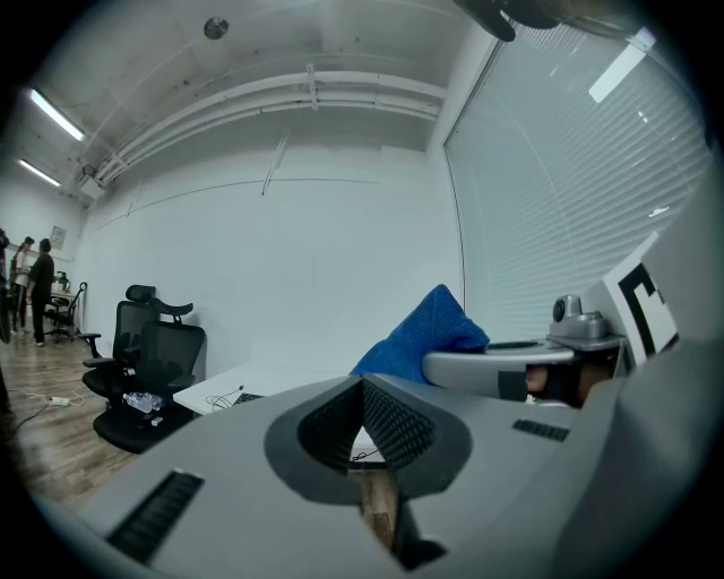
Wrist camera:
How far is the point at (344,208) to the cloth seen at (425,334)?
Roughly 1198 mm.
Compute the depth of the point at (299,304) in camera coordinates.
Roughly 1017 mm.
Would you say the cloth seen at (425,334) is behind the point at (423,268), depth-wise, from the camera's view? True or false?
False.
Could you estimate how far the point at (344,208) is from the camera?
Roughly 1136 mm.
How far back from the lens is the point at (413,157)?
Roughly 1272 mm.
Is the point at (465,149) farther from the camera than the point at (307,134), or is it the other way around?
The point at (307,134).
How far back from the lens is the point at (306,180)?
Roughly 1152 mm.
